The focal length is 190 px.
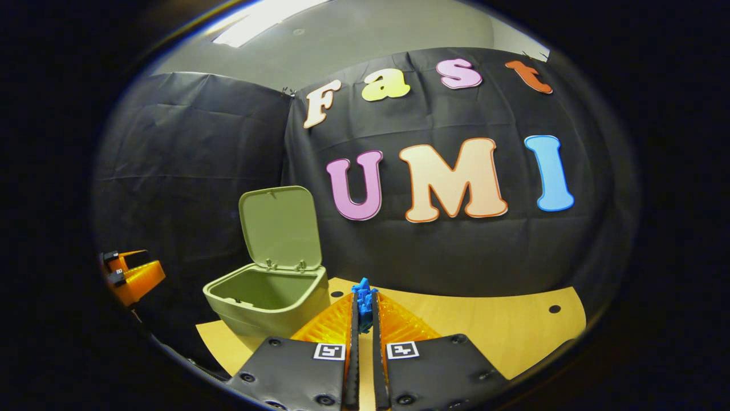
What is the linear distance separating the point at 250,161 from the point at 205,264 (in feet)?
2.301

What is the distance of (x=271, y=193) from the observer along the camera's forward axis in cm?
35.0

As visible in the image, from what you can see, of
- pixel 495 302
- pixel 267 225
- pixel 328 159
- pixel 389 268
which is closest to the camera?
pixel 267 225

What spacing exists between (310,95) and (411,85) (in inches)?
28.19

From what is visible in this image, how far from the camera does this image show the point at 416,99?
23.20 inches

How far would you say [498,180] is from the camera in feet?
1.537

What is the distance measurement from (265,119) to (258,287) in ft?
3.833

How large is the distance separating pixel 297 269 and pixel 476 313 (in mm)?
551

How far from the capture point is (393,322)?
9.2cm

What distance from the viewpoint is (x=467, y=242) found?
21.75 inches

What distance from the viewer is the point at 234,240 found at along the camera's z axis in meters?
0.849

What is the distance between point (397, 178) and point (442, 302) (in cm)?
54.0

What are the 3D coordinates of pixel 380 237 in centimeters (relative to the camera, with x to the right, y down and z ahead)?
(7.9, 6.3, 75.1)

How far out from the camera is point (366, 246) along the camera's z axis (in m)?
0.792

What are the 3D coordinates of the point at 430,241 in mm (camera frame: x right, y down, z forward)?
(247, 74, 632)

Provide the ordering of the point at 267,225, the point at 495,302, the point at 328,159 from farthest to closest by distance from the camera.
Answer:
the point at 328,159, the point at 495,302, the point at 267,225

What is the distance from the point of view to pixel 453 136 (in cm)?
53.7

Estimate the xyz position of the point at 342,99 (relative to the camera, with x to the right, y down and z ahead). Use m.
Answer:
(-0.096, -0.749, 0.804)

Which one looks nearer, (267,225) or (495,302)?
(267,225)

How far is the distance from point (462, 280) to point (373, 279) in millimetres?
378

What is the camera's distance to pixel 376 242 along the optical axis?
0.765 m

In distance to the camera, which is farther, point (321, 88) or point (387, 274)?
point (321, 88)

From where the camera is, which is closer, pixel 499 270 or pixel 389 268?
pixel 499 270
